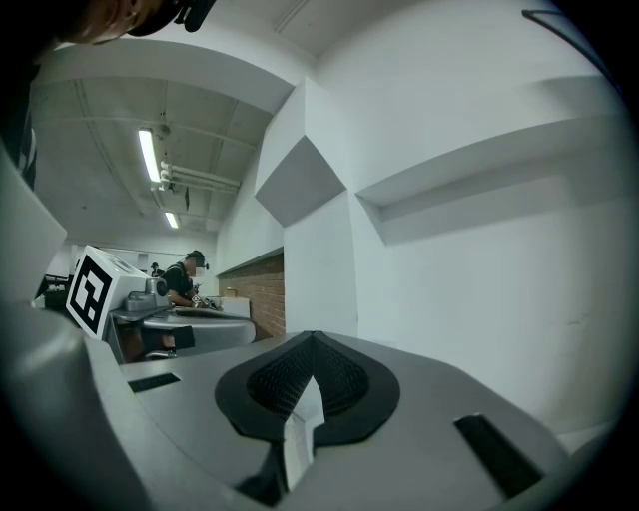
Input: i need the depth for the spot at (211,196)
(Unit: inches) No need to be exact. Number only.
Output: 103
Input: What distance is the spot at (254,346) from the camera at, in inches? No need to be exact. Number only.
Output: 3
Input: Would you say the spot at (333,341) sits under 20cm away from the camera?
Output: yes
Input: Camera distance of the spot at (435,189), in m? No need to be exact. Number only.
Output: 0.38
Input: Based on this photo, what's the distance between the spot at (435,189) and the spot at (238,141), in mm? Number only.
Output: 2288
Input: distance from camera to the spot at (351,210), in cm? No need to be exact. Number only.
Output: 42
